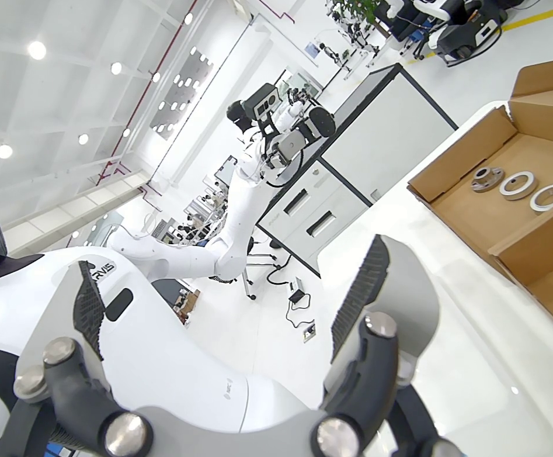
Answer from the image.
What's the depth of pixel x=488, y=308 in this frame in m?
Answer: 0.39 meters
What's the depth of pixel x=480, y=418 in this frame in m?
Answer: 0.31 meters
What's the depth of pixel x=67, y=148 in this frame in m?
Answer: 4.43 meters
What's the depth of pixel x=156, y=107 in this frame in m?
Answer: 5.58 meters
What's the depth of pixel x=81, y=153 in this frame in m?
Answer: 4.82 meters
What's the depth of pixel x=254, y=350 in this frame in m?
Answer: 2.54 meters
